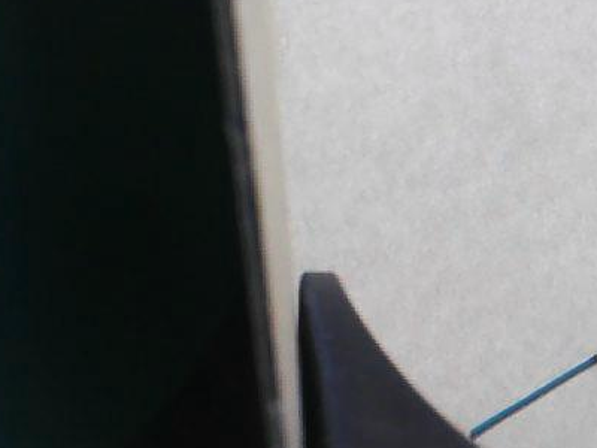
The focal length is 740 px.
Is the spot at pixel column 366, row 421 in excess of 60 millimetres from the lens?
yes

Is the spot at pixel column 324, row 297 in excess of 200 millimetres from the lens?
no

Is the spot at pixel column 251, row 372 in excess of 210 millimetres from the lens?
no

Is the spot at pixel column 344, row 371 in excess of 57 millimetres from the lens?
yes

